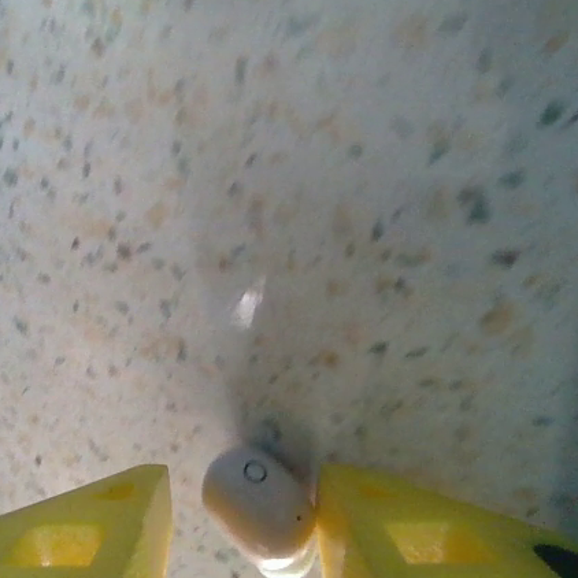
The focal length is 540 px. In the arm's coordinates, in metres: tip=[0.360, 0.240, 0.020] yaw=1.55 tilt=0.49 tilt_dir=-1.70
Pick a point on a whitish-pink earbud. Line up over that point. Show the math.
Whitish-pink earbud: pixel (258, 499)
Where the gripper would land: (242, 490)
Gap right in the picture ≈ 0.003 m
Gap up in the picture ≈ -0.001 m
Picture right, in the arm's axes = (cos(yaw), sin(yaw)) = (cos(1.55), sin(1.55)) = (0.021, 1.000)
Picture up, in the arm's axes = (-sin(yaw), cos(yaw)) = (-1.000, 0.021)
Move = gap right × picture right + gap up × picture up = 0.003 × (0.021, 1.000) + (-0.001) × (-1.000, 0.021) = (0.001, 0.003) m
New position = tip + move = (0.360, 0.240) + (0.001, 0.003) = (0.361, 0.243) m
Length of the move = √(0.001² + 0.003²) = 0.003 m
Lined up before moving (within 0.02 m)? 0.003 < 0.02, so yes
